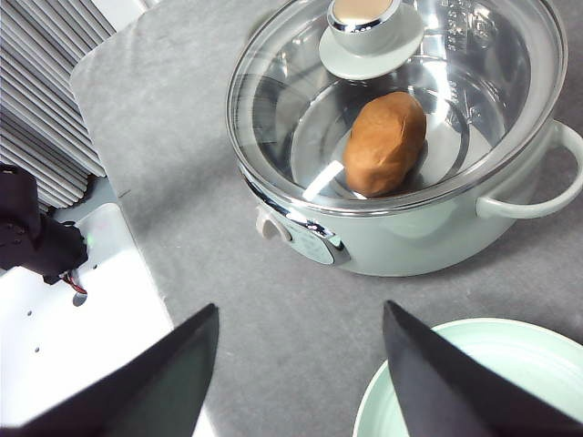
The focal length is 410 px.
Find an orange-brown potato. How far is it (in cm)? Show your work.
Pixel: (389, 127)
Opposite edges: (360, 192), (408, 95)
Size in the image = √((408 − 360)² + (192 − 95)²) = 108 px
True size ≈ 8.6 cm
Distance = focal length × true size / size in the image = 410 × 8.6 / 108 = 32.6 cm
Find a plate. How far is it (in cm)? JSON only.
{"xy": [537, 359], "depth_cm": 30.1}
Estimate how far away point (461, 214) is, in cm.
26.2
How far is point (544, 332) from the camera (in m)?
0.293
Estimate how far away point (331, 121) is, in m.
0.422
